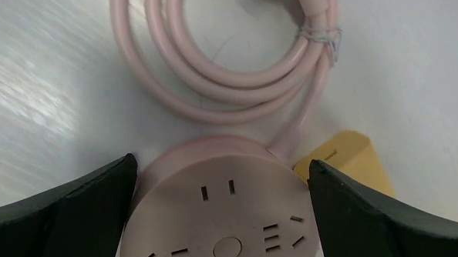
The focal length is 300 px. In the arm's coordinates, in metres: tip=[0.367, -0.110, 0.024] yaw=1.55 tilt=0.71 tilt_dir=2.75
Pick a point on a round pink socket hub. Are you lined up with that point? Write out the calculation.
Round pink socket hub: at (221, 238)
Where the gripper would land if lowered straight down: (221, 164)
Gap right in the image ≈ -0.004 m
Gap up in the image ≈ -0.029 m
Image right, in the arm's axes = (cos(yaw), sin(yaw)) = (cos(1.55), sin(1.55)) = (0.021, 1.000)
Image up, in the arm's axes = (-sin(yaw), cos(yaw)) = (-1.000, 0.021)
Move = gap right · image right + gap up · image up = -0.004 · (0.021, 1.000) + (-0.029) · (-1.000, 0.021) = (0.029, -0.005) m
Goal = tip + move = (0.367, -0.110) + (0.029, -0.005) = (0.396, -0.115) m
Distance to move = √(0.029² + (-0.005)²) = 0.029 m
Lined up (within 0.02 m)? 0.029 ≥ 0.02, so no
